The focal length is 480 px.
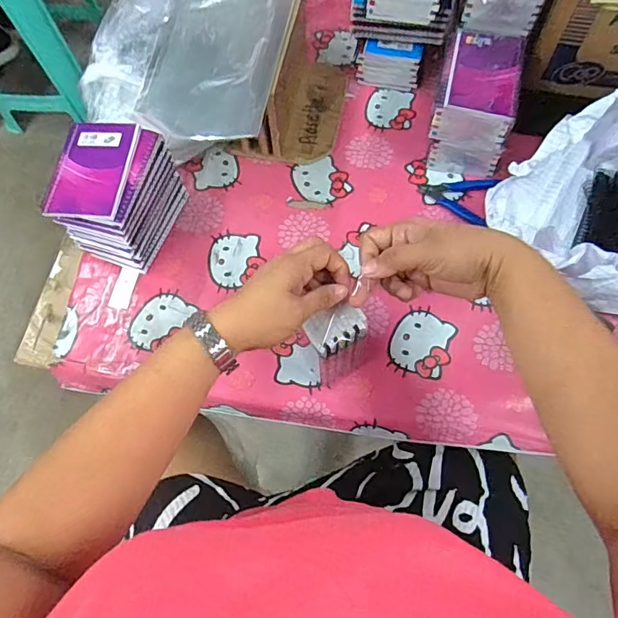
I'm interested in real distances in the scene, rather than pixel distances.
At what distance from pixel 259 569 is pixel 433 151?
0.555m

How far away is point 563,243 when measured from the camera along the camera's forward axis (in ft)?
1.992

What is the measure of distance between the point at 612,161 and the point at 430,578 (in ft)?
1.977

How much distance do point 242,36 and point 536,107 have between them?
1.493 ft

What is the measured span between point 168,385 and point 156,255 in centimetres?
30.5

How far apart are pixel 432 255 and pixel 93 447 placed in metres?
0.294

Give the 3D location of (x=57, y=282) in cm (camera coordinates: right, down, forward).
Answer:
(-32.5, -3.4, 61.4)

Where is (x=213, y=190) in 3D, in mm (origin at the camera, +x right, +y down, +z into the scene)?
(-134, -165, 663)

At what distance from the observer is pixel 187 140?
0.587 m

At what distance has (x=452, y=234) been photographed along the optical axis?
388mm

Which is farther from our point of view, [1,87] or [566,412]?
[1,87]

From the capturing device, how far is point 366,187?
0.659 metres

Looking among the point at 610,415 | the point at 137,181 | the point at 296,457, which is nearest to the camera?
the point at 610,415

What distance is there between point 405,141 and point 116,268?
0.439 meters

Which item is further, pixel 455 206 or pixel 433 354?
pixel 455 206

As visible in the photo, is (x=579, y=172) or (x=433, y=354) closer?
(x=433, y=354)

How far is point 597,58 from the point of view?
0.632 metres

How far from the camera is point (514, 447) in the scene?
21.13 inches

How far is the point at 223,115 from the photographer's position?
585 millimetres

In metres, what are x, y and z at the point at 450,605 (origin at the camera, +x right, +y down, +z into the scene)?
(0.069, 0.145, 0.232)

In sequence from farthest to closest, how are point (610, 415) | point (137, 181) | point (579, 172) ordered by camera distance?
point (579, 172) → point (137, 181) → point (610, 415)

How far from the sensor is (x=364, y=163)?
672mm

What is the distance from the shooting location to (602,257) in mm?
530
